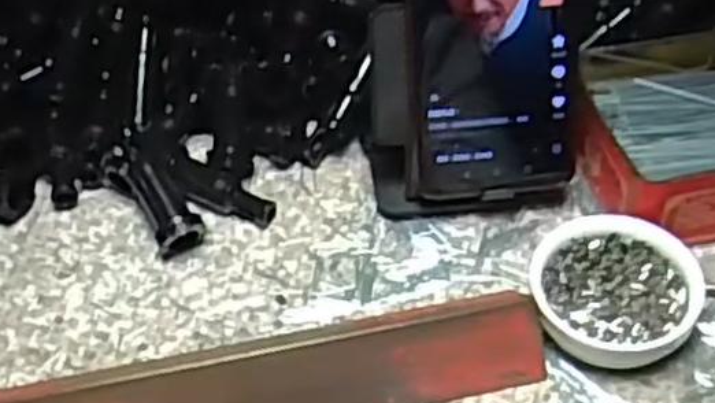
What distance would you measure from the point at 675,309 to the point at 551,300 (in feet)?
0.172

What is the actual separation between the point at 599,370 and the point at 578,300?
32 mm

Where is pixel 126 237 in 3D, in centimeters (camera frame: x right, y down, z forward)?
(-11.5, 1.8, 48.5)

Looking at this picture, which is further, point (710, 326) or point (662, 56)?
point (662, 56)

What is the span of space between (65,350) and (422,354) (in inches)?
6.36

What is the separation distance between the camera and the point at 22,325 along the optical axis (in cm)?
45.1

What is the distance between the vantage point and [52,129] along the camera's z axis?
0.528m

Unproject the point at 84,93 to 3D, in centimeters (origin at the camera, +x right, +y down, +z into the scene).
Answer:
(-15.0, -5.9, 53.5)

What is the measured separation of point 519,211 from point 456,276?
5.2cm

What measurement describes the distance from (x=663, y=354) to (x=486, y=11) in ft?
0.550

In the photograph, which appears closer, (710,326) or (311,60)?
(710,326)

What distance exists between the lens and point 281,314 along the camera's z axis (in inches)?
17.71

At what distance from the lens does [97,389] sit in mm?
398

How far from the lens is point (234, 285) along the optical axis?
463 millimetres

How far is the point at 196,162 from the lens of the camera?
50.8cm

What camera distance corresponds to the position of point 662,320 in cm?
41.4

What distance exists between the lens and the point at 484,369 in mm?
414

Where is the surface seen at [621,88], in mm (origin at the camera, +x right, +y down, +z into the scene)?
(137, -59, 506)

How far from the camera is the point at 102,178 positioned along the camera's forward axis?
51.4 centimetres

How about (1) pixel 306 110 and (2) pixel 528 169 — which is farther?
(1) pixel 306 110

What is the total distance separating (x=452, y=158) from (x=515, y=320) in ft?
0.291
